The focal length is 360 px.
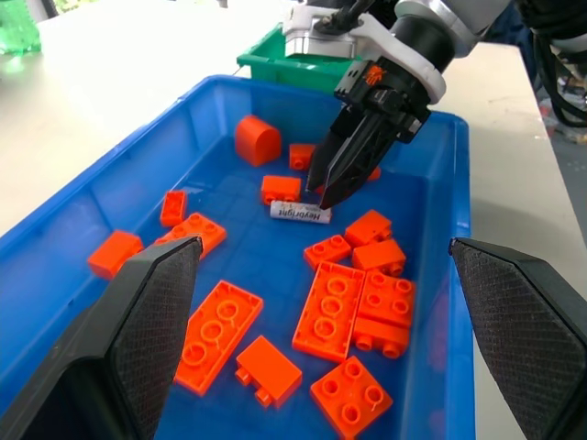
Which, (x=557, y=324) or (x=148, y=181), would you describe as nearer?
(x=557, y=324)

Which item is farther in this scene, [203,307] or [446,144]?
[446,144]

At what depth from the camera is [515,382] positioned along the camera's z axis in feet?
0.232

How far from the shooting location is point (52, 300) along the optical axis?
0.693ft

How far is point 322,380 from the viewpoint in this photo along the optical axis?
7.00 inches

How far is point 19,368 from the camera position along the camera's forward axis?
0.190m

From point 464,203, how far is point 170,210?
201 millimetres

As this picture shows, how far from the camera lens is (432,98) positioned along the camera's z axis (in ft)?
0.751

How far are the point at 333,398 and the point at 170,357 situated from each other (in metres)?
0.118

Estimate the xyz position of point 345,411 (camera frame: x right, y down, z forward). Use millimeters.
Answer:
(24, 88, 168)

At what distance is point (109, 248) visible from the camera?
0.234m

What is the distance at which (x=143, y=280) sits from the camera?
0.069 metres

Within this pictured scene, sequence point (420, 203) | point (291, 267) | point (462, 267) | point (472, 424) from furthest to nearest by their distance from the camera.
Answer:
point (420, 203)
point (291, 267)
point (472, 424)
point (462, 267)

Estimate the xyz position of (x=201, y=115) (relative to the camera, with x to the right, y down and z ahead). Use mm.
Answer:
(-82, -98, 317)

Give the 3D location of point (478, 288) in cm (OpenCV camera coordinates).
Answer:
(4.4, 1.5, 8.5)

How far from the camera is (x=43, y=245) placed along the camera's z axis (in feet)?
0.658

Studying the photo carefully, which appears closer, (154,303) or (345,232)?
(154,303)

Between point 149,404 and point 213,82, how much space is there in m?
0.309

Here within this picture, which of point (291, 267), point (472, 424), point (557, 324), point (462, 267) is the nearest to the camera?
point (557, 324)

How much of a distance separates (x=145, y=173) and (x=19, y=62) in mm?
445

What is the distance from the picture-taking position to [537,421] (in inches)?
2.49

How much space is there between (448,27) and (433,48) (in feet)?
0.044

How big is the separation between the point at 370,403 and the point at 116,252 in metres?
0.178
